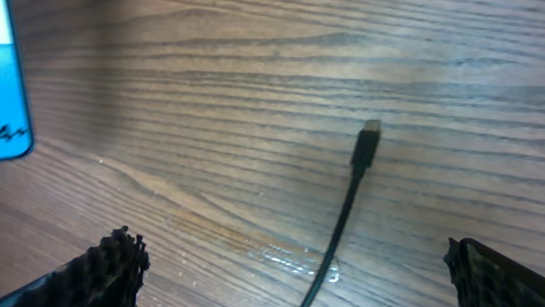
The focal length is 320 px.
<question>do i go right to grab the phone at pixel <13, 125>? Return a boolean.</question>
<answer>False</answer>
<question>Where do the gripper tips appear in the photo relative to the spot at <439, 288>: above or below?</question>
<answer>Above</answer>
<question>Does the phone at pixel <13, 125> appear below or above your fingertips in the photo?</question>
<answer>Above</answer>
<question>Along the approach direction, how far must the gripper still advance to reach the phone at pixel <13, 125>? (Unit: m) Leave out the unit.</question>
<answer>0.069</answer>
